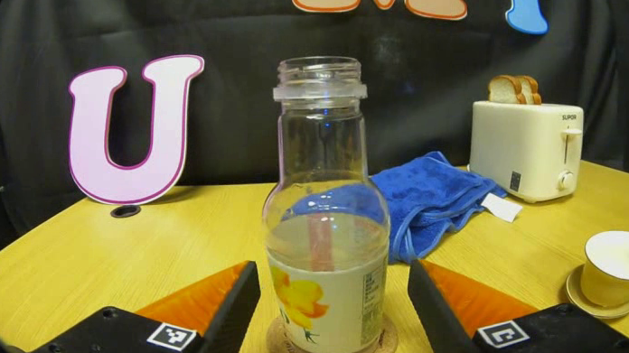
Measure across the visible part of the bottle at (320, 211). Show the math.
Actual span: about 5.1 cm
Edge pixels: (263, 218), (385, 204)
Apparent span = sqrt((385 - 263)^2 + (218 - 204)^2) = 123 px
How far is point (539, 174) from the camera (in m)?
0.360
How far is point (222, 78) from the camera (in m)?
0.521
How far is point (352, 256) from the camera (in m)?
0.105
